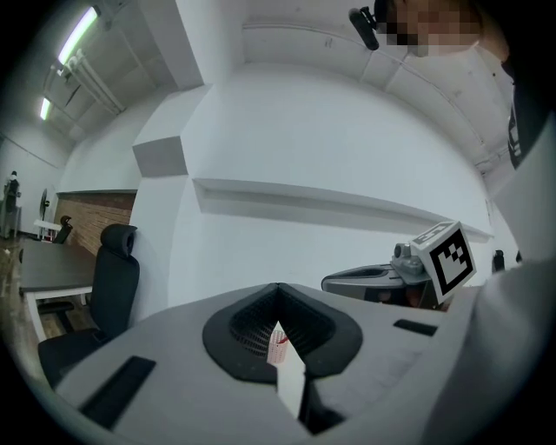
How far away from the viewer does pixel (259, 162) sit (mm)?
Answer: Approximately 618 millimetres.
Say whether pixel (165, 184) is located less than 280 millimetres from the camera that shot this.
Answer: No.
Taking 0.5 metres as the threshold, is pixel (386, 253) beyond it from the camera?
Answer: Yes.
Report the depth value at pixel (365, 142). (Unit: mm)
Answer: Close to 660 millimetres.
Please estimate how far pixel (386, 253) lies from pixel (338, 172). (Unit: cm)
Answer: My estimate is 60.6 centimetres.
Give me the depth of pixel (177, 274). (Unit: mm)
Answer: 533 millimetres from the camera.
